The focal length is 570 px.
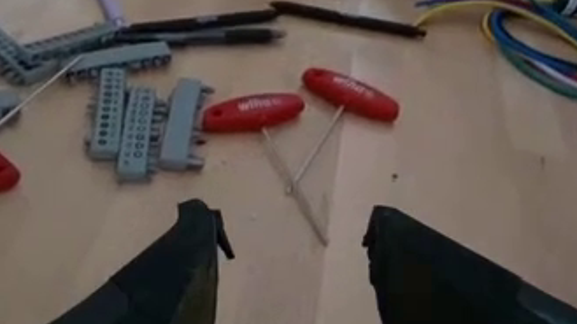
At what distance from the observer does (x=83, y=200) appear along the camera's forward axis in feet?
1.098

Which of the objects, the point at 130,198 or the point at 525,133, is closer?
the point at 130,198

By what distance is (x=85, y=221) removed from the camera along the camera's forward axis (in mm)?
325

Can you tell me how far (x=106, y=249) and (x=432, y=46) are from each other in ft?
1.144

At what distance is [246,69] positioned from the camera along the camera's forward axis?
452 millimetres

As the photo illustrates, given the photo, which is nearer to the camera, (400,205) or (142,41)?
(400,205)

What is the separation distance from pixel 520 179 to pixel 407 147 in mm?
82

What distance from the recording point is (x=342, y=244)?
0.352m

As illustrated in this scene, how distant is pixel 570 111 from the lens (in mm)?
493

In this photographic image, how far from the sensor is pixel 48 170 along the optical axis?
13.58 inches

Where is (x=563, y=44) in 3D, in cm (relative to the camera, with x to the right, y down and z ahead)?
(26.3, -11.4, 56.4)

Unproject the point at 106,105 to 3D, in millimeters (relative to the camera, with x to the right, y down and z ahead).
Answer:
(-126, -39, 380)

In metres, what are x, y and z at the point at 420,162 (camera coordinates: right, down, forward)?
(0.092, 0.000, 0.414)

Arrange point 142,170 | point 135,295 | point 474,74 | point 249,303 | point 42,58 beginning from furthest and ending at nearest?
point 474,74, point 42,58, point 142,170, point 249,303, point 135,295

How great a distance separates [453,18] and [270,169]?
292 mm

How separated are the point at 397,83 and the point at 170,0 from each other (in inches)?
8.35

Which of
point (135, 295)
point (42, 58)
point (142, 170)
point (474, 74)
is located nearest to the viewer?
point (135, 295)

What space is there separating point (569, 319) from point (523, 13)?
0.568 metres

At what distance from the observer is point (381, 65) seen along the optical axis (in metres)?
0.489

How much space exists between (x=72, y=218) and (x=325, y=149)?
0.578 feet

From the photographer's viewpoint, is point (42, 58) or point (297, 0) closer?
point (42, 58)

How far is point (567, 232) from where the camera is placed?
15.57 inches

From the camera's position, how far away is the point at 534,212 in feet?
1.316
